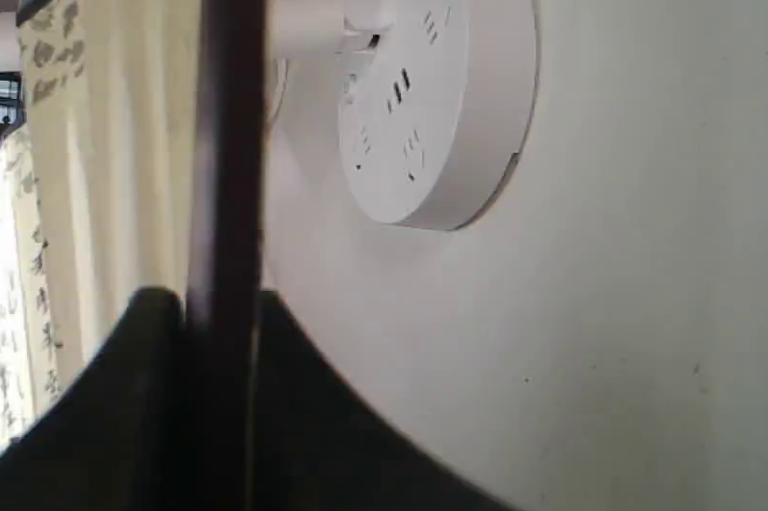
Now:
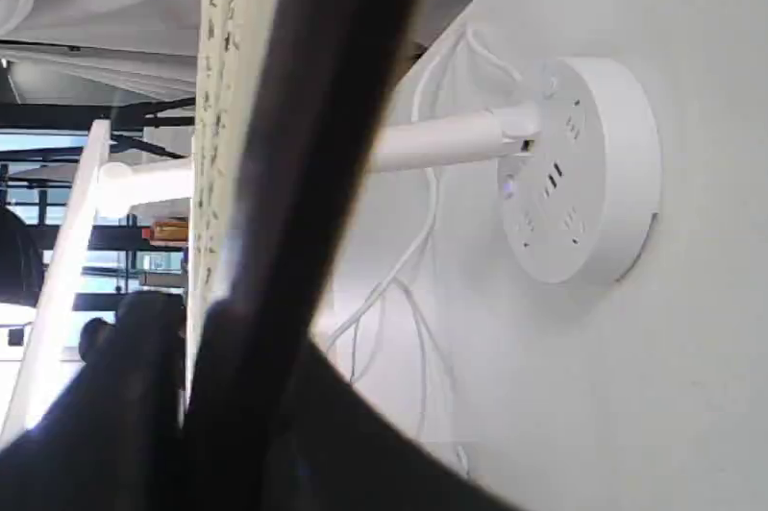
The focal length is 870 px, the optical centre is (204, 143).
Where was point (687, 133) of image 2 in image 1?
[573, 55]
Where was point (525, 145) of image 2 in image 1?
[373, 41]
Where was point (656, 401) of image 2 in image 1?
[479, 388]
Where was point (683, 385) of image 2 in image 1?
[513, 380]
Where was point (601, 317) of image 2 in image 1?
[433, 267]
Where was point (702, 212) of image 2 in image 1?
[573, 166]
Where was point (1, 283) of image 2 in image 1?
out of view
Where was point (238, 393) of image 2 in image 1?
on the gripper
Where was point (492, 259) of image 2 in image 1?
[330, 167]
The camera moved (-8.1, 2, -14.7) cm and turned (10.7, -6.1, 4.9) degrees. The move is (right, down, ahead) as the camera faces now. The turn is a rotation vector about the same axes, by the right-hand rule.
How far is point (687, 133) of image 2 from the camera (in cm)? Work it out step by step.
Same point in image 1: (573, 55)
Lens distortion: small
Corrected for the turn = (573, 55) rotated by (-10.7, 6.1, -4.9) degrees = (683, 181)
Disparity in y = 181 - 133 = 48 px
Pixels from centre = 181 - 143 = 38 px
Depth = (focal length × move down - pixels from centre × move ahead) / disparity = (870 × 2 - 38 × (-14.7)) / 48 = (1740 - (-558.6)) / 48 = 2298.6 / 48 = 47.9 cm
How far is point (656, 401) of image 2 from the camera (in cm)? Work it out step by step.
Same point in image 1: (479, 388)
Lens distortion: small
Corrected for the turn = (479, 388) rotated by (-10.7, 6.1, -4.9) degrees = (640, 558)
Disparity in y = 558 - 401 = 157 px
Pixels from centre = 558 - 143 = 415 px
Depth = (focal length × move down - pixels from centre × move ahead) / disparity = (870 × 2 - 415 × (-14.7)) / 157 = (1740 - (-6100.5)) / 157 = 7840.5 / 157 = 49.9 cm
